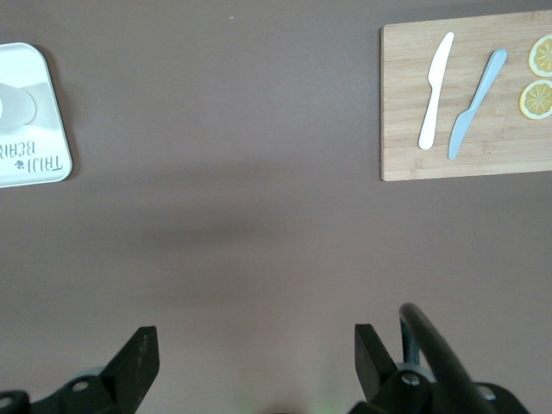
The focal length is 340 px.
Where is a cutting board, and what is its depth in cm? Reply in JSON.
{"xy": [405, 129], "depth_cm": 53.0}
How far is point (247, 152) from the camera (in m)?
0.558
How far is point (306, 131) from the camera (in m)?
0.547
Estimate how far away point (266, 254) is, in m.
0.601
